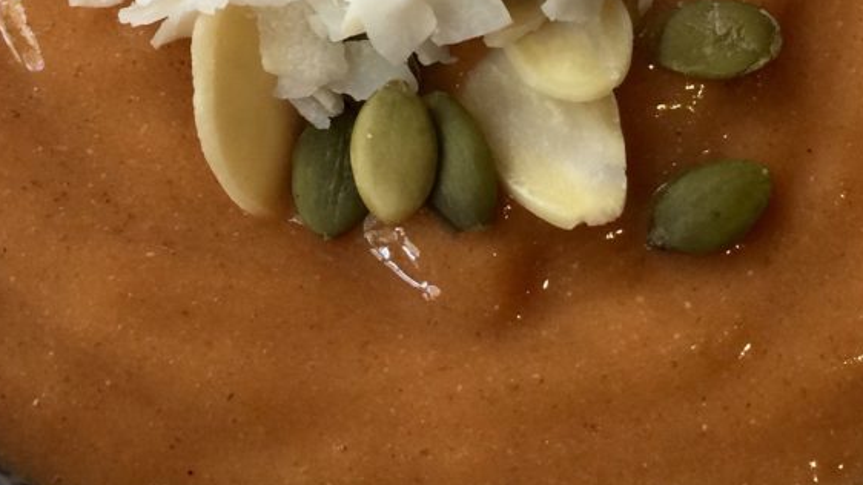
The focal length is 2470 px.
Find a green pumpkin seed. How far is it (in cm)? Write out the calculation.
Location: (395, 154)
Edges: (393, 226), (396, 79)
Size in the image = sqrt((396 - 393)^2 + (226 - 79)^2) = 147 px
True size ≈ 1.2 cm
Distance from the camera = focal length * true size / size in the image = 2470 * 1.2 / 147 = 20.2 cm
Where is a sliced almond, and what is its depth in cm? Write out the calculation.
Location: (240, 112)
Edges: (217, 13), (266, 214)
Size in the image = sqrt((266 - 217)^2 + (214 - 13)^2) = 207 px
True size ≈ 1.7 cm
Distance from the camera = focal length * true size / size in the image = 2470 * 1.7 / 207 = 20.3 cm
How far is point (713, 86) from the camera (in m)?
0.206
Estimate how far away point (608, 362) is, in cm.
19.7
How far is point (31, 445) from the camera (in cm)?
19.5
